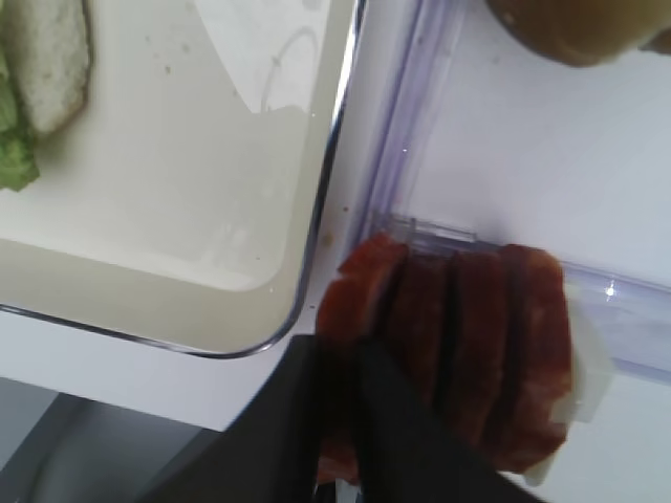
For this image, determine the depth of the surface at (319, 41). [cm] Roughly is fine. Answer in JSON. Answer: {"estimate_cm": 14}
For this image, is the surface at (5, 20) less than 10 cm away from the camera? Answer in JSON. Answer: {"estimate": false}
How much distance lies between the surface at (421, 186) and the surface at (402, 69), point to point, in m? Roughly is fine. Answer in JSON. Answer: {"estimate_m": 0.04}
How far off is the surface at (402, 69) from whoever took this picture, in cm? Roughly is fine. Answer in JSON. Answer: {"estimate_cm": 15}
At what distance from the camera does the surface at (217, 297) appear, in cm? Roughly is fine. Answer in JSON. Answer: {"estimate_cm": 18}
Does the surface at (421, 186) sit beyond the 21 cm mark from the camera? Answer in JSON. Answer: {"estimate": false}
